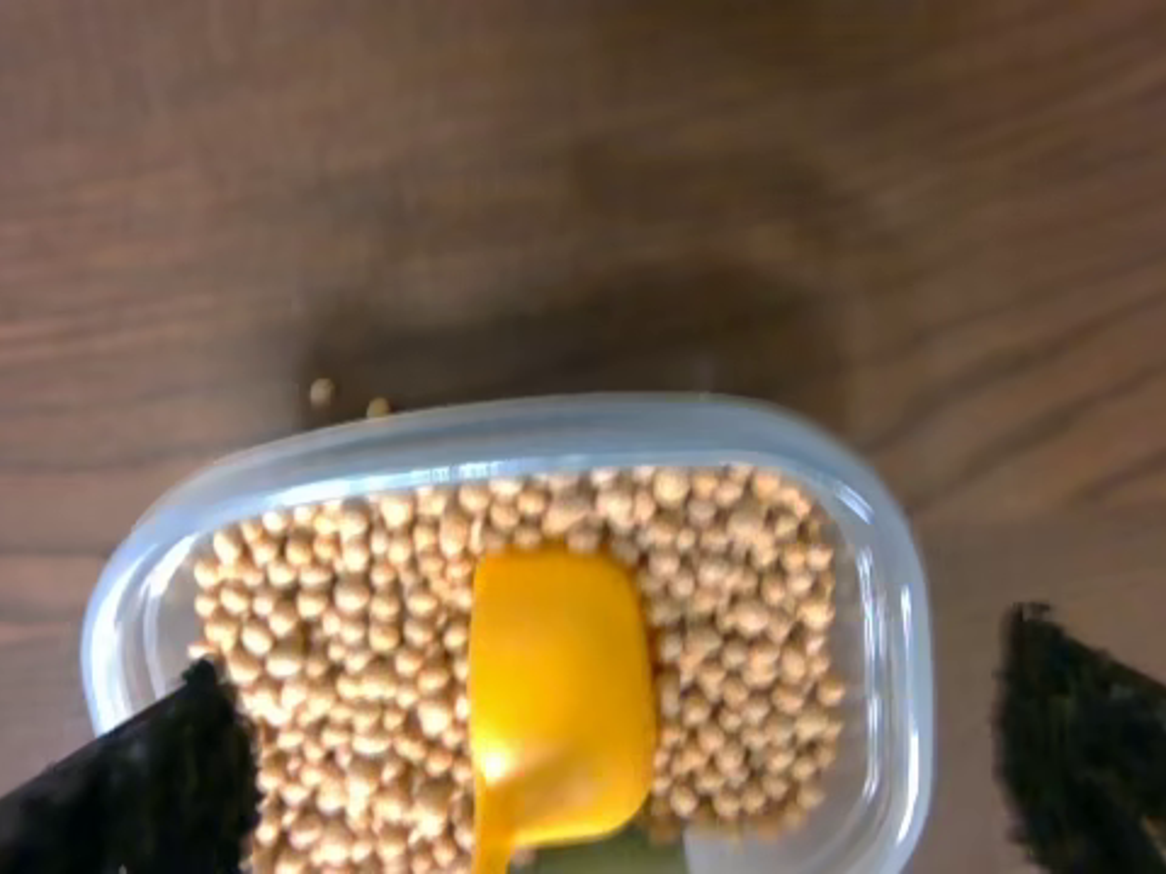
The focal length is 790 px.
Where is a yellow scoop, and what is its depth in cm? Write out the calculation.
Pixel: (562, 729)
Edge pixels: (471, 713), (651, 706)
Span in the image = √((651 - 471)² + (713 - 706)²) = 180 px
Real span ≈ 3.6 cm
Distance from the camera = focal length × real span / span in the image = 790 × 3.6 / 180 = 15.8 cm
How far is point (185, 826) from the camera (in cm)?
8.3
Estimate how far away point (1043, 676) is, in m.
0.078
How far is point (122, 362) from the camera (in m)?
0.207
